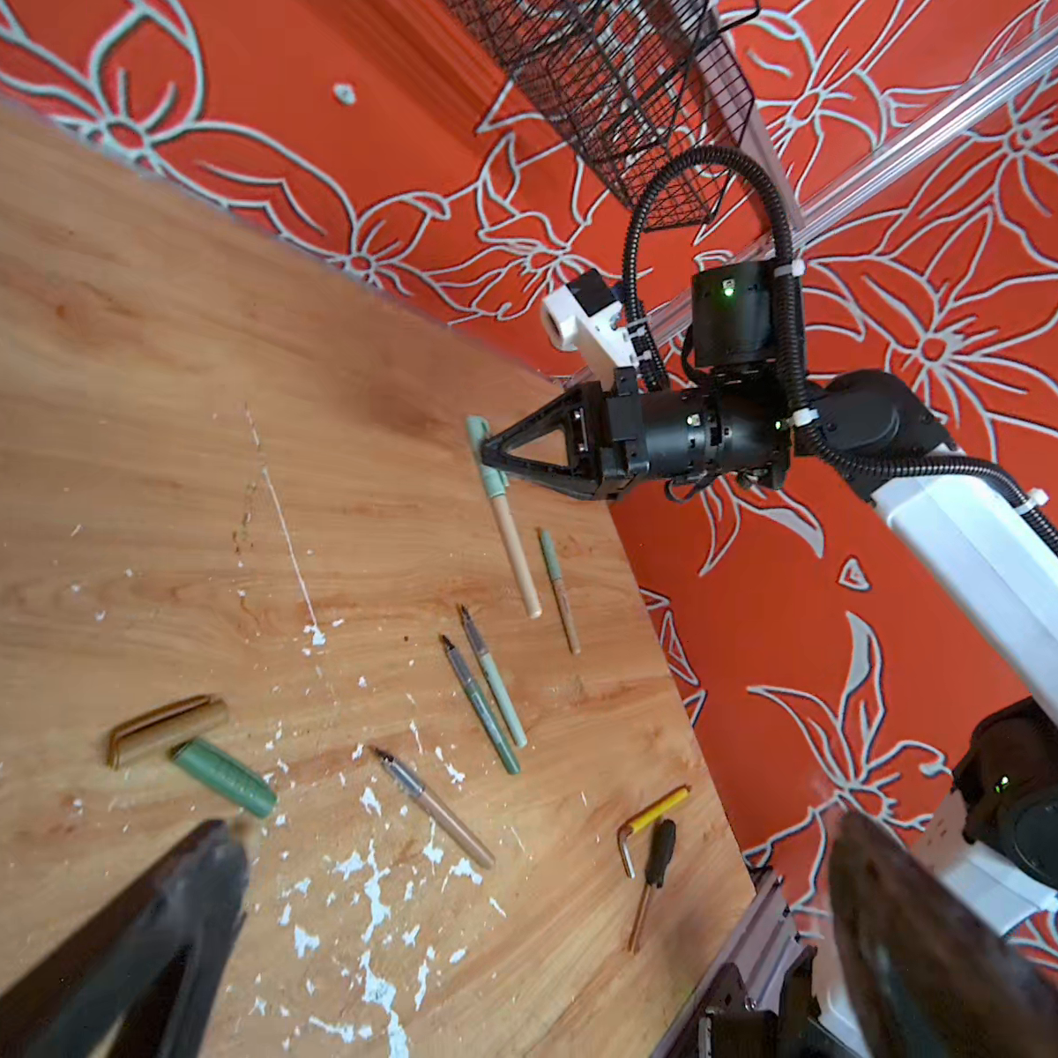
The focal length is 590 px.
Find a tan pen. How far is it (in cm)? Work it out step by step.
Location: (396, 765)
Opposite edges: (375, 747), (491, 866)
Span in pixels = √((491 - 375)² + (866 - 747)²) = 166 px
Physical span ≈ 12.1 cm
Depth = focal length · physical span / span in pixels = 590 · 12.1 / 166 = 43.0 cm
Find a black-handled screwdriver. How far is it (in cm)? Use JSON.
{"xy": [660, 857], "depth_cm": 58.9}
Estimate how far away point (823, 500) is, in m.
0.80
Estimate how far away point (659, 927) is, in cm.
55.9
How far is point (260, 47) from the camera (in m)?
0.46
